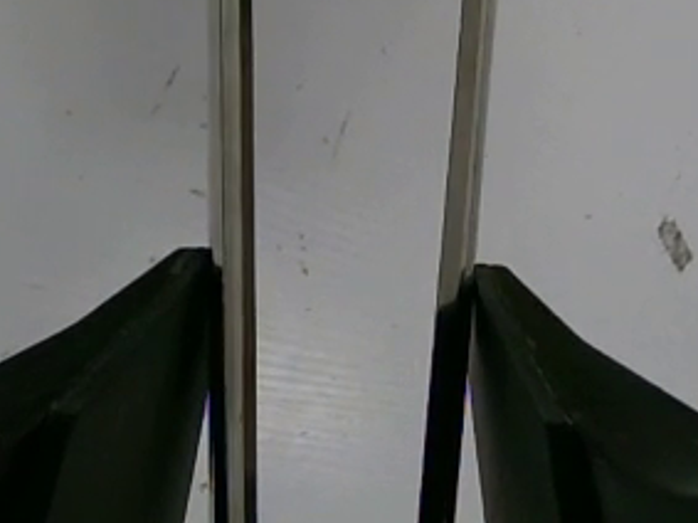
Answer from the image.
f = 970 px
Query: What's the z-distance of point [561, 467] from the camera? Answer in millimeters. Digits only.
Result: 76
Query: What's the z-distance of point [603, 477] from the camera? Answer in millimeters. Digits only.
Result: 68
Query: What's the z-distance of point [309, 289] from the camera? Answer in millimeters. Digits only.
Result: 360
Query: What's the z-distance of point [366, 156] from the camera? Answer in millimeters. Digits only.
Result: 345
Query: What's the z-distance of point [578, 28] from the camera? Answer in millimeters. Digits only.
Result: 355
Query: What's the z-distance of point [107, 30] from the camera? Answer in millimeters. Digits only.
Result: 291
